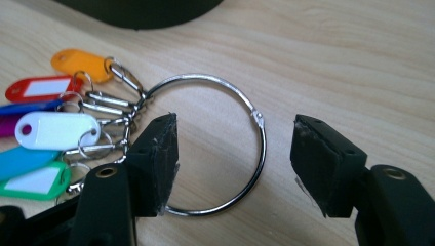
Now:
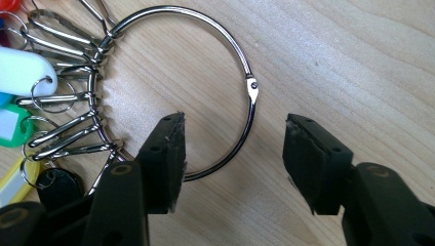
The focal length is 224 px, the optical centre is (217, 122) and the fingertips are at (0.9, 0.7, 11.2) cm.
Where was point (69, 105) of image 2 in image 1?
[107, 152]
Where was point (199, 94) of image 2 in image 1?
[216, 133]
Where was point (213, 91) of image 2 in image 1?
[227, 128]
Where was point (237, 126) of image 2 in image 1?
[253, 153]
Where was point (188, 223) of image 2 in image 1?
out of view
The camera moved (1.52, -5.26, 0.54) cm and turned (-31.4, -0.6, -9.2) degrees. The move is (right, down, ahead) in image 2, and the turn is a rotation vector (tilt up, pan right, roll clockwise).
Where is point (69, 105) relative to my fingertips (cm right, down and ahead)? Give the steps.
In image 1: (107, 152)
Lens distortion: small
Corrected for the turn = (107, 152) rotated by (31.4, 0.6, 9.2) degrees = (105, 3)
Shift in y = 3 − 105 = -102 px
Pixels from centre = 3 − 122 = -119 px
Depth = (focal length × move down − pixels from centre × move ahead) / shift = (224 × (-5.26) − (-119) × 0.54) / (-102) = (-1178.24 − (-64.26)) / (-102) = -1113.98 / (-102) = 10.9 cm
Right of the camera = (x − centre x) × depth / focal length = (69 − 217) × 10.9 / 224 = -7.2 cm
Down from the camera = (y − centre y) × depth / focal length = (105 − 122) × 10.9 / 224 = -0.8 cm
From the fingertips = (right, down, depth) − fingertips = (-7.2, -0.8, 10.9) − (0.9, 0.7, 11.2) = (-8.1, -1.5, -0.3) cm
Between the fingers? no
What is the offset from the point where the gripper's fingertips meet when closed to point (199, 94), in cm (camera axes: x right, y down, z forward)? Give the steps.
In image 1: (216, 133)
Lens distortion: small
Corrected for the turn = (216, 133) rotated by (31.4, 0.6, 9.2) degrees = (227, 0)
Shift in y = 0 − 94 = -94 px
Pixels from centre = 0 − 122 = -122 px
Depth = (focal length × move down − pixels from centre × move ahead) / shift = (224 × (-5.26) − (-122) × 0.54) / (-94) = (-1178.24 − (-65.88)) / (-94) = -1112.36 / (-94) = 11.8 cm
Right of the camera = (x − centre x) × depth / focal length = (199 − 217) × 11.8 / 224 = -0.9 cm
Down from the camera = (y − centre y) × depth / focal length = (94 − 122) × 11.8 / 224 = -1.5 cm
From the fingertips = (right, down, depth) − fingertips = (-0.9, -1.5, 11.8) − (0.9, 0.7, 11.2) = (-1.8, -2.2, 0.6) cm
Between the fingers? no
